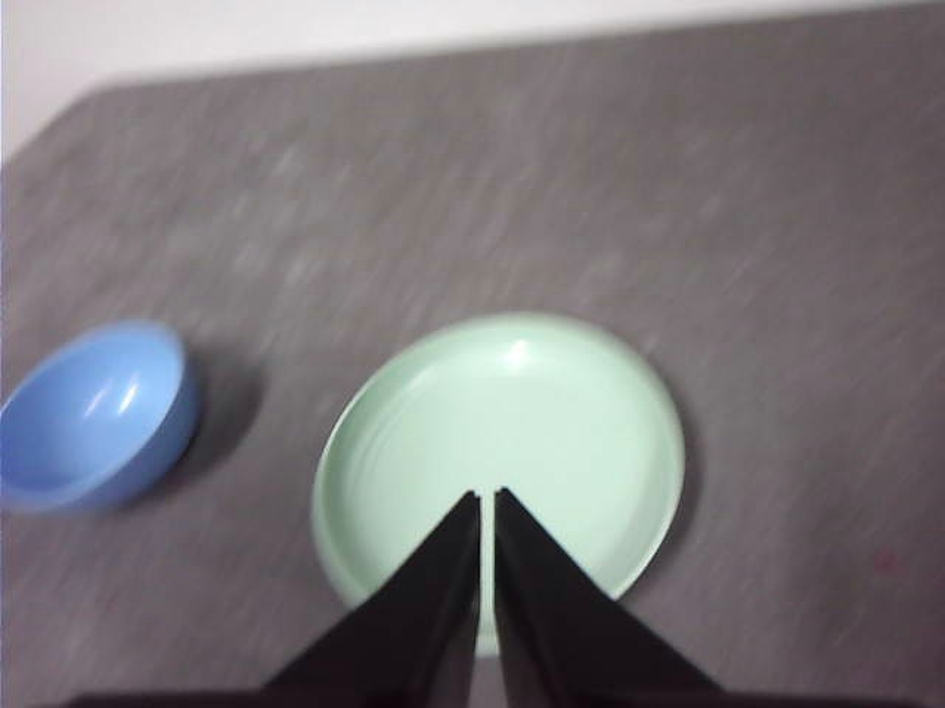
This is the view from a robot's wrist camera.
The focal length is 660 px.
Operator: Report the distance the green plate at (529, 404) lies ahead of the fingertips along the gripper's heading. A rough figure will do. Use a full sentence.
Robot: In the gripper's forward direction, the gap from the tips to the green plate measures 26 cm.
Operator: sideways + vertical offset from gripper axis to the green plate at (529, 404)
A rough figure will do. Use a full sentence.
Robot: It's 3 cm right and 10 cm down in the gripper's frame.
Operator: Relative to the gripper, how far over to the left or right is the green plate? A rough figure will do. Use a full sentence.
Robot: The left-right offset of the green plate with respect to the end effector is 3 cm right.
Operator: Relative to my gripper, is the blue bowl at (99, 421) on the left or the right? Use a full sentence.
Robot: Relative to the gripper, the blue bowl is on the left.
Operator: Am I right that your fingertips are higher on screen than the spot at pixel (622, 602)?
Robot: Yes.
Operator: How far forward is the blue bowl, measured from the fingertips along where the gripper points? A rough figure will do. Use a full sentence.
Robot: Along the tool axis, the blue bowl sits beyond the tool tip by 32 cm.
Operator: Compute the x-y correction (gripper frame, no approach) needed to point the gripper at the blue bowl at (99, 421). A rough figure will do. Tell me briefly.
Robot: Move 27 cm left and 14 cm down.
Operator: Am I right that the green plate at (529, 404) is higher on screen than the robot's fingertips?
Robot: Yes.
